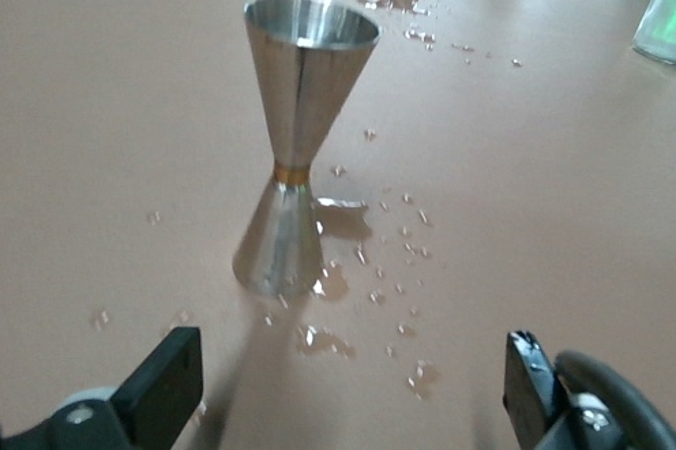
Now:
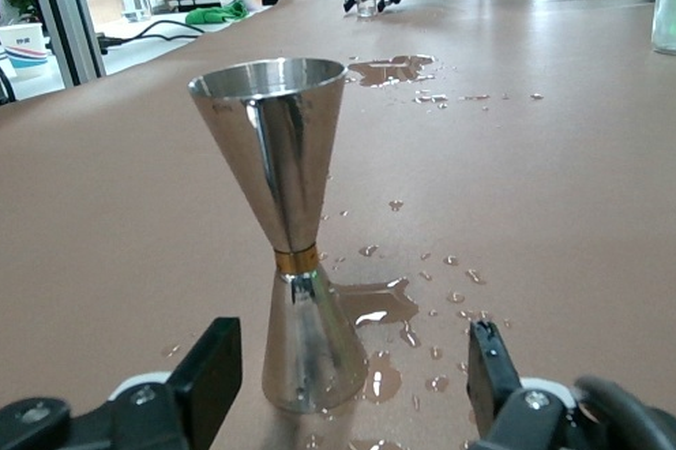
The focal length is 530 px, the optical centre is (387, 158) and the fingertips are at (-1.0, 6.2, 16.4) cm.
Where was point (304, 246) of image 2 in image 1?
[302, 164]
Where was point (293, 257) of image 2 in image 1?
[291, 171]
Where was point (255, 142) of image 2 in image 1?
[293, 79]
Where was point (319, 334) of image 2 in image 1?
[293, 238]
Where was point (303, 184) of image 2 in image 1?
[319, 119]
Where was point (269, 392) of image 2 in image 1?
[239, 271]
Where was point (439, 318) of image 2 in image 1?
[388, 245]
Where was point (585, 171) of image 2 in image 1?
[539, 148]
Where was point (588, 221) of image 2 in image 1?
[529, 195]
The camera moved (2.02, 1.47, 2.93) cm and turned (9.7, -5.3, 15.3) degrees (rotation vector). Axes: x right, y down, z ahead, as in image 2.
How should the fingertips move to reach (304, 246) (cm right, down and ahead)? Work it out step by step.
Match in image 1: (302, 164)
Lens distortion: small
Without the rotation = (302, 164) rotated by (-9.7, 5.3, -15.3) degrees = (367, 269)
Disparity in x = 367 - 304 = 63 px
Pixels from centre = 367 - 387 = -20 px
Depth = (focal length * move right - pixels from centre * move ahead) / disparity = (530 * 2.02 - (-20) * 2.93) / 63 = (1070.6 - (-58.6)) / 63 = 1129.2 / 63 = 17.9 cm
Right of the camera = (x - centre x) * depth / focal length = (304 - 387) * 17.9 / 530 = -2.8 cm
Down from the camera = (y - centre y) * depth / focal length = (246 - 158) * 17.9 / 530 = 3.0 cm
Offset = (right, down, depth) - fingertips = (-2.8, 3.0, 17.9) - (-1.0, 6.2, 16.4) = (-1.8, -3.2, 1.5) cm
If I closed now, would that point be between the fingertips? no
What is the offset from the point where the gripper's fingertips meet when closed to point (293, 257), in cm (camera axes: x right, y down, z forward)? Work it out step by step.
Match in image 1: (291, 171)
Lens distortion: small
Without the rotation = (291, 171) rotated by (-9.7, 5.3, -15.3) degrees = (358, 279)
Disparity in x = 358 - 293 = 65 px
Pixels from centre = 358 - 387 = -29 px
Depth = (focal length * move right - pixels from centre * move ahead) / disparity = (530 * 2.02 - (-29) * 2.93) / 65 = (1070.6 - (-84.97)) / 65 = 1155.57 / 65 = 17.8 cm
Right of the camera = (x - centre x) * depth / focal length = (293 - 387) * 17.8 / 530 = -3.2 cm
Down from the camera = (y - centre y) * depth / focal length = (257 - 158) * 17.8 / 530 = 3.3 cm
Offset = (right, down, depth) - fingertips = (-3.2, 3.3, 17.8) - (-1.0, 6.2, 16.4) = (-2.2, -2.9, 1.4) cm
If I closed now, would that point be between the fingertips? no
